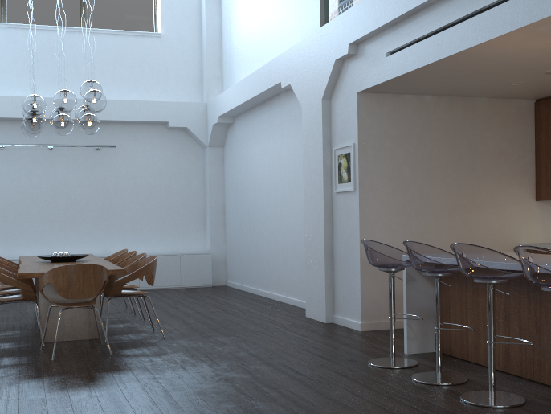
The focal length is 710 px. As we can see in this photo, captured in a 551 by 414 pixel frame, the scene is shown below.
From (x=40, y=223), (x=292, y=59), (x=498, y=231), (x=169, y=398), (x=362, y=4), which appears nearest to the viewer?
(x=169, y=398)

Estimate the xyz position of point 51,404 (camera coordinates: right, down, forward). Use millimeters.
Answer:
(-1468, 1296, 4592)

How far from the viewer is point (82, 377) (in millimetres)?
5409

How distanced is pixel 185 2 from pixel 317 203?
660cm

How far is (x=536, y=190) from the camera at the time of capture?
27.1 ft

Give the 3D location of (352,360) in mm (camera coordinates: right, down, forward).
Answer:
(640, 1280, 5919)

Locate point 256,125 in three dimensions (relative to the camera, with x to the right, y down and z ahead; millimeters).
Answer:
(-301, -1280, 11315)

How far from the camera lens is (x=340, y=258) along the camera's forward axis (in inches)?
313

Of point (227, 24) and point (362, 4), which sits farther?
point (227, 24)

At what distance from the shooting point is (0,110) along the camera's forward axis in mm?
11843

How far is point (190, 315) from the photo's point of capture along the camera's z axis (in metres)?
8.94

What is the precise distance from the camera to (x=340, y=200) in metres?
7.92

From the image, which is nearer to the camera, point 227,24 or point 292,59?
point 292,59

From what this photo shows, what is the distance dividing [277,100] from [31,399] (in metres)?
6.54

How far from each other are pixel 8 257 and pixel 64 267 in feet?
21.4

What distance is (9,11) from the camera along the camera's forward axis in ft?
41.1

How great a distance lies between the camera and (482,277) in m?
4.46

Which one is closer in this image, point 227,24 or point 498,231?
point 498,231

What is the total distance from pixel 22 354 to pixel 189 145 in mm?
7314

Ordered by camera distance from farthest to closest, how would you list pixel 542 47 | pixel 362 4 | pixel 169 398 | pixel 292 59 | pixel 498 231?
pixel 292 59
pixel 498 231
pixel 362 4
pixel 542 47
pixel 169 398

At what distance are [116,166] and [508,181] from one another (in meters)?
7.19

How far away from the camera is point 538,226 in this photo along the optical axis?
8268 mm

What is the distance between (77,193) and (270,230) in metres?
3.89
